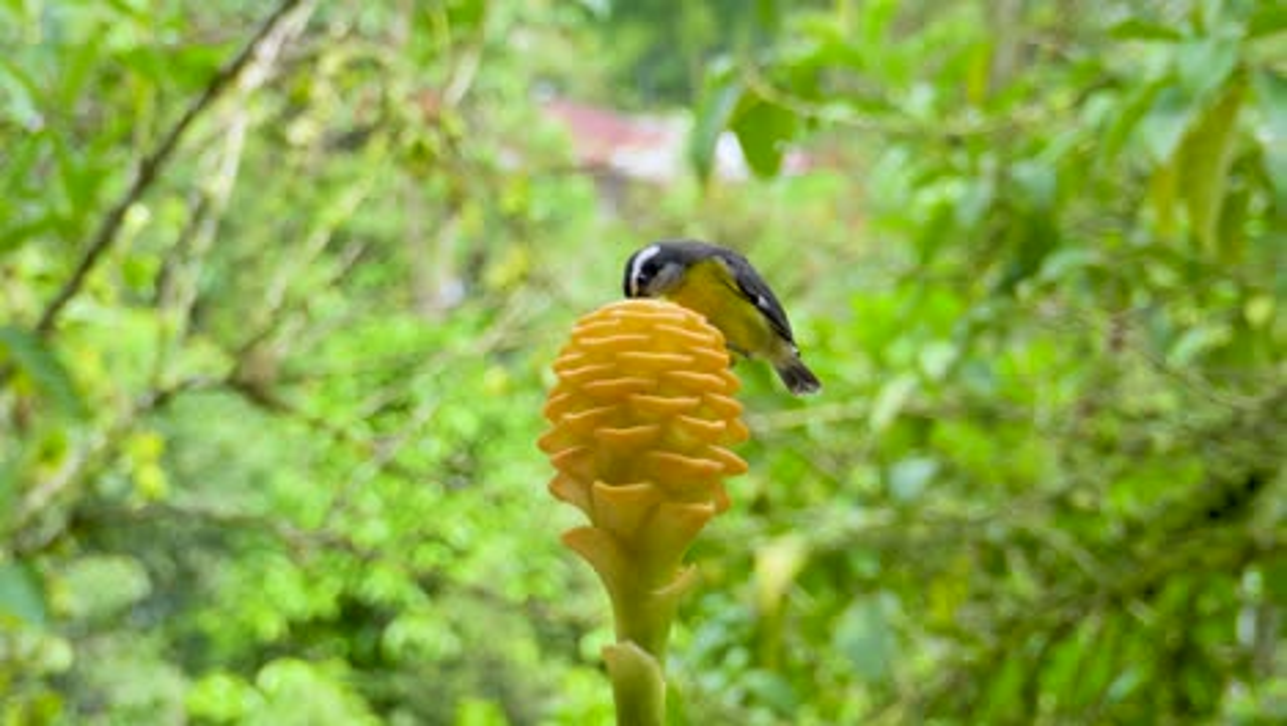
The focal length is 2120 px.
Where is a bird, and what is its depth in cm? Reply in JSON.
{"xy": [721, 301], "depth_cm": 88.7}
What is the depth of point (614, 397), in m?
0.69
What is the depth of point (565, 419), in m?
0.69
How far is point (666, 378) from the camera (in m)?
0.69
